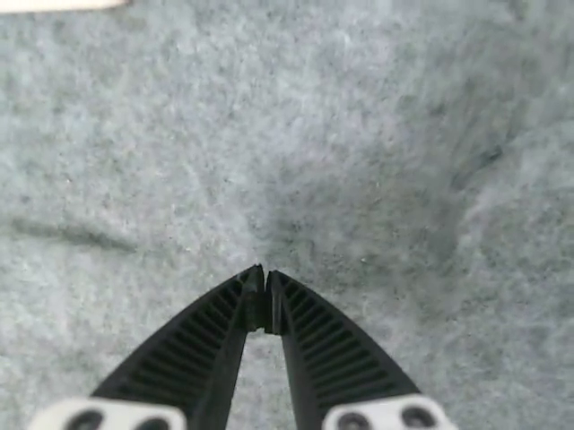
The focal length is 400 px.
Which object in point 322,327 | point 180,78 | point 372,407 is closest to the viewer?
point 372,407

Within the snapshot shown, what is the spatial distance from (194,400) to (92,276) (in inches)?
2.74

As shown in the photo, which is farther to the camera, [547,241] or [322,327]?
[547,241]

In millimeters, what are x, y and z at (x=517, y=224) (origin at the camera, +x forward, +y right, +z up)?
(125, 68, -3)

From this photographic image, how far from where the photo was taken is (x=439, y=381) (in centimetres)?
13.3

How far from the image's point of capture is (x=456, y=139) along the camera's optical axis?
0.122 meters

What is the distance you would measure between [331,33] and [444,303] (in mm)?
90

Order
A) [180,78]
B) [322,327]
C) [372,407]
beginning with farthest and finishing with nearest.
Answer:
[180,78], [322,327], [372,407]

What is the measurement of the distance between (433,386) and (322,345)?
61 millimetres

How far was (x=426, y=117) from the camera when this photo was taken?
122 millimetres

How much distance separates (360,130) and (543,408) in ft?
0.361

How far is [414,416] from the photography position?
0.074 meters

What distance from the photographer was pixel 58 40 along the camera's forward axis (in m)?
0.121

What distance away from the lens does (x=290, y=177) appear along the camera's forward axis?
0.411 ft

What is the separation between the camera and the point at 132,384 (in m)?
0.080

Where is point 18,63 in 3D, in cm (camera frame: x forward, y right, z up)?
(12.2, -8.4, 4.6)

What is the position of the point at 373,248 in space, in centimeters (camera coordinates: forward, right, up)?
(12.7, 2.4, -1.0)

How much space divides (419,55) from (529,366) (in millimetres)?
105

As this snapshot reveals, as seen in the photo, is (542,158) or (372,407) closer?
(372,407)

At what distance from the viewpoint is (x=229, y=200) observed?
0.126 m

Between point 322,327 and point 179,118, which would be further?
point 179,118

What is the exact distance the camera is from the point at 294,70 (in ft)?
0.397
